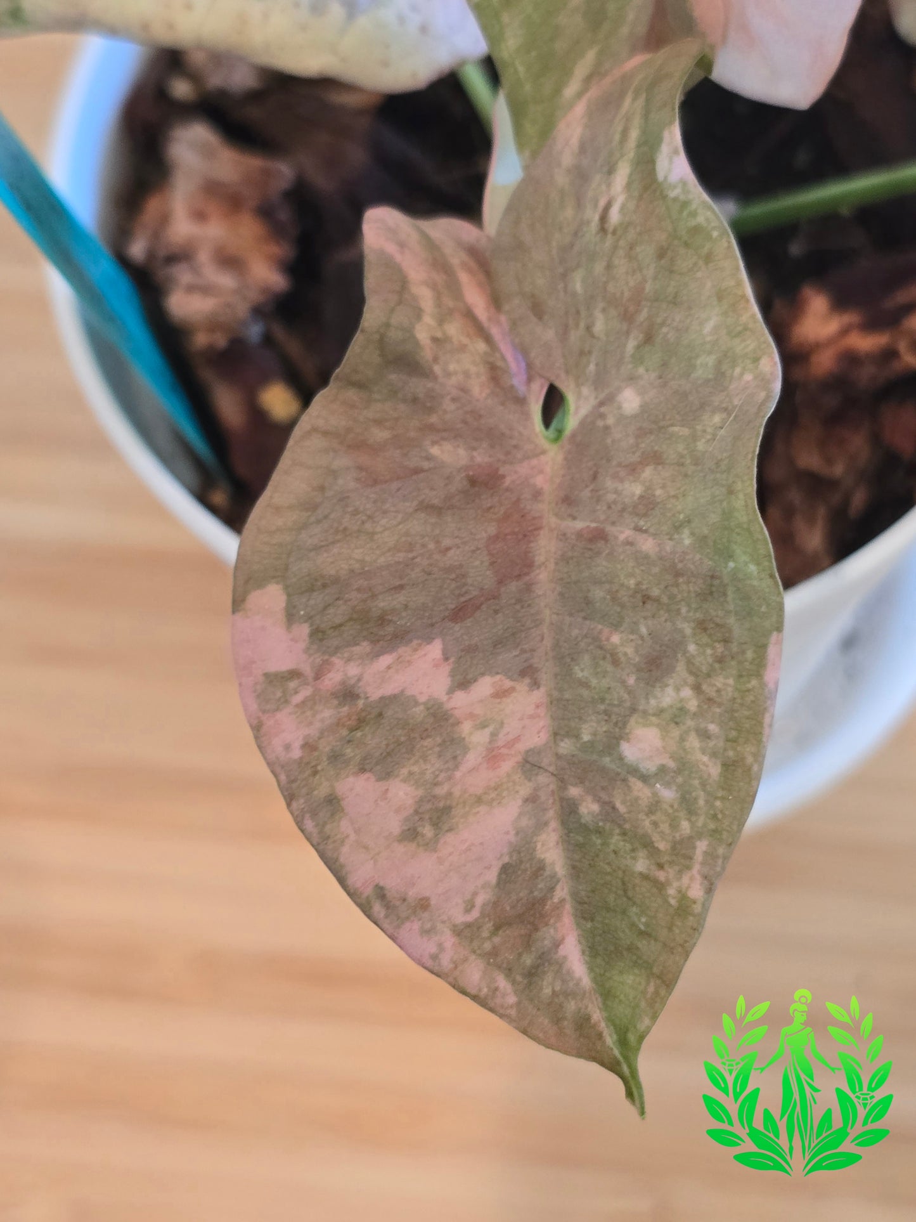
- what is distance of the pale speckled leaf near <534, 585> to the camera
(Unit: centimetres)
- About 15.8 centimetres
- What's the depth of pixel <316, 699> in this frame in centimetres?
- About 15.4 centimetres
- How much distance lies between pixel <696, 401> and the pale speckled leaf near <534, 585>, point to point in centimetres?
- About 2.6 centimetres
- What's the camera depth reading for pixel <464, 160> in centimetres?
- About 23.4 centimetres
